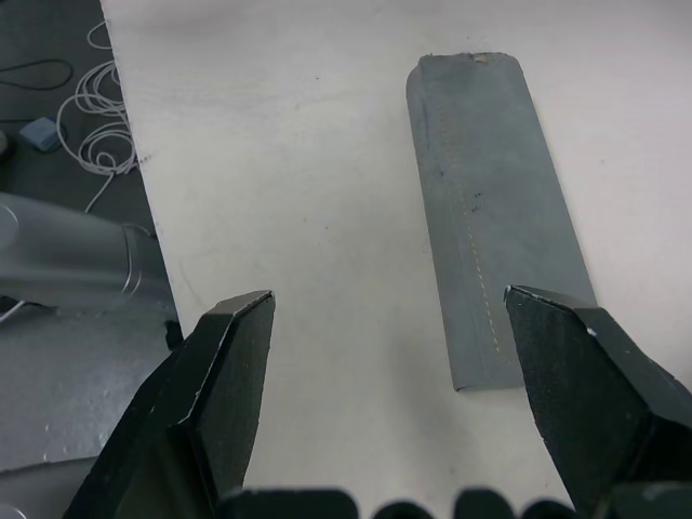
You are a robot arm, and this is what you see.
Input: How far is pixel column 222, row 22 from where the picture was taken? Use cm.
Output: approx. 23.5 cm
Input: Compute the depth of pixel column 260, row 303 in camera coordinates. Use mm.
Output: approx. 91 mm
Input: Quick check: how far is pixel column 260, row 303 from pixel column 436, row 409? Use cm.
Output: approx. 9.6 cm
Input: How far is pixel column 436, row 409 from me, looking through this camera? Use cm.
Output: approx. 15.7 cm
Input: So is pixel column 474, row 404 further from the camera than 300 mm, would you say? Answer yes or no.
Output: no
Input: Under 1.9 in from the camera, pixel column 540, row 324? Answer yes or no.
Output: no
